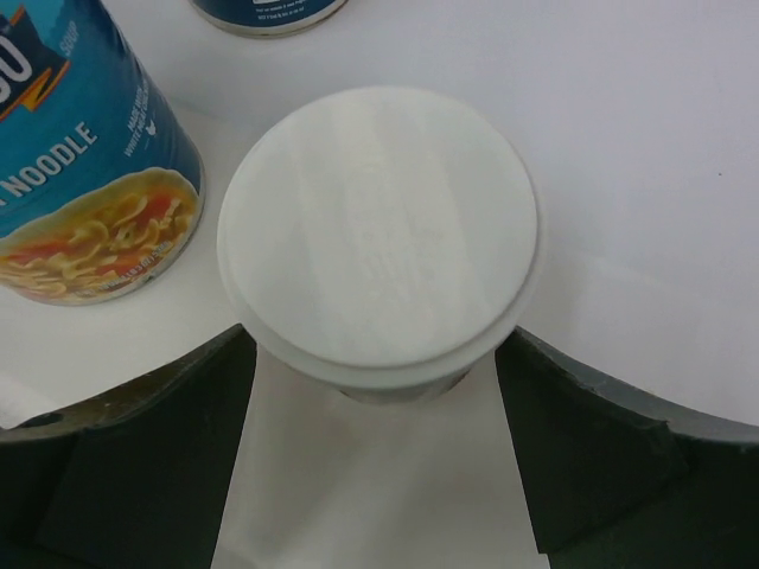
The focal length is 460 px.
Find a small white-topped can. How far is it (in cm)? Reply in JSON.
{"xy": [381, 228], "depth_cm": 8.8}
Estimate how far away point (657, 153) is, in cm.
17.0
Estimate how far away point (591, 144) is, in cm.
17.3
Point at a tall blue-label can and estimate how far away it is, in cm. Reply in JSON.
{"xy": [101, 168], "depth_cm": 11.9}
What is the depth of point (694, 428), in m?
0.068
